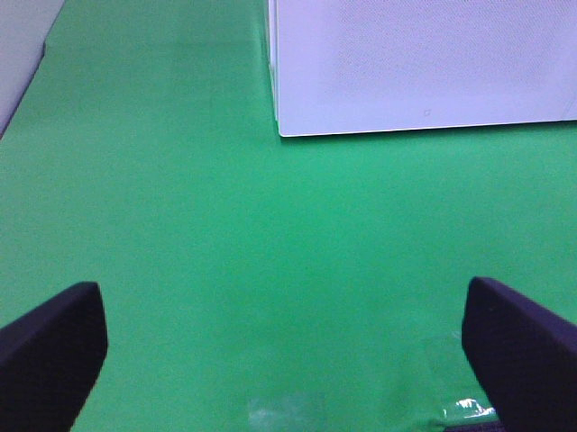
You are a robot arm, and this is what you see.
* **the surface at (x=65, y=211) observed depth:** 48.2 cm.
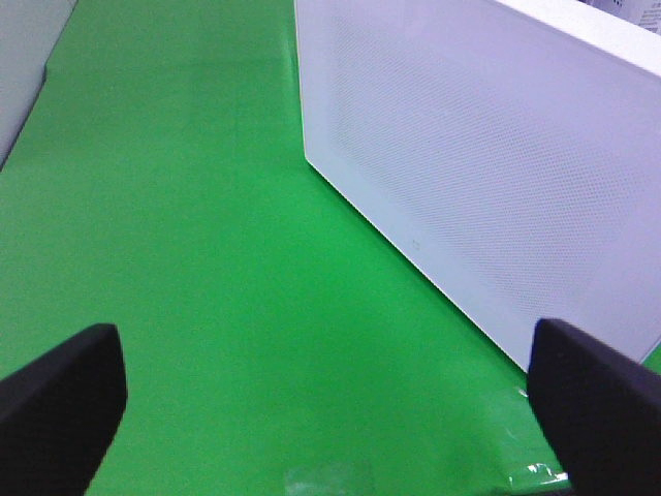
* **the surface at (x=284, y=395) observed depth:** 38.0 cm.
